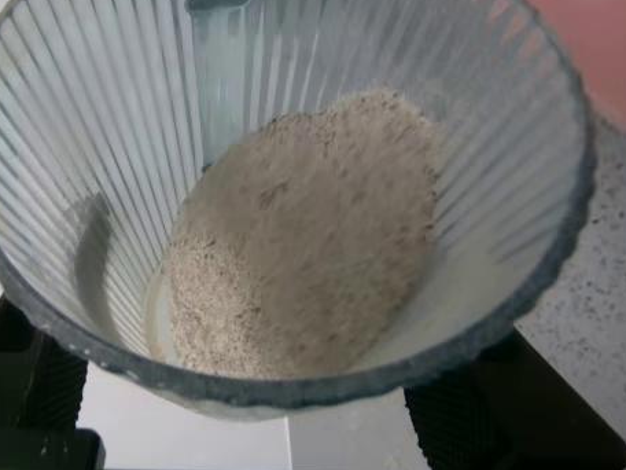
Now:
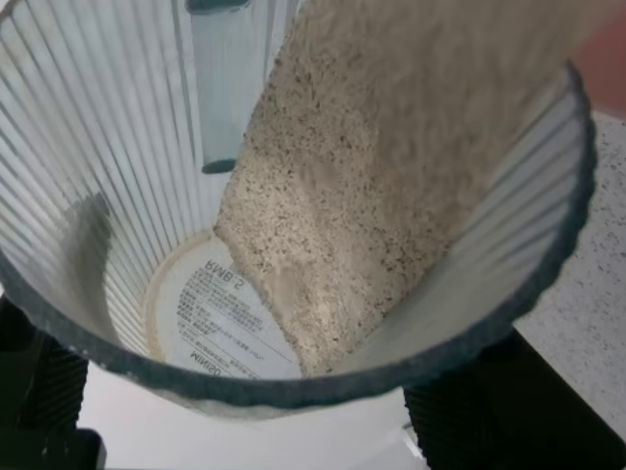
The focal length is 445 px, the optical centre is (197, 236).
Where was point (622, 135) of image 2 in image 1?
[593, 250]
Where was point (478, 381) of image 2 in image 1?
on the gripper
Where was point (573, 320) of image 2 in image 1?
hidden
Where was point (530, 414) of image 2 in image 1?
on the gripper
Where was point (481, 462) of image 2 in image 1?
on the gripper
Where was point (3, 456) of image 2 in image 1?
on the gripper
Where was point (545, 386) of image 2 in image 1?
on the gripper
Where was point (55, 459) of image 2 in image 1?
on the gripper
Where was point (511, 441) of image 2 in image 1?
on the gripper
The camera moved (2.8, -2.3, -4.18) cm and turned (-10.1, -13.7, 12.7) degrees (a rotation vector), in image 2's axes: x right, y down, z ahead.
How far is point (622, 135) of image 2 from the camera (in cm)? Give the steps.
In image 1: (593, 250)
Lens distortion: small
Corrected for the turn = (593, 250) rotated by (10.1, 13.7, -12.7) degrees = (841, 29)
Parallax in x = 841 - 622 = 219 px
Pixels from centre = 841 - 197 = 644 px
Depth = (focal length * move right - pixels from centre * move ahead) / parallax = (445 * 2.8 - 644 * (-4.18)) / 219 = (1246 - (-2691.92)) / 219 = 3937.92 / 219 = 18.0 cm
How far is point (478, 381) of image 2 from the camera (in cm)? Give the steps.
In image 1: it moves with the camera, so can't triangulate
Estimated depth: about 7.3 cm
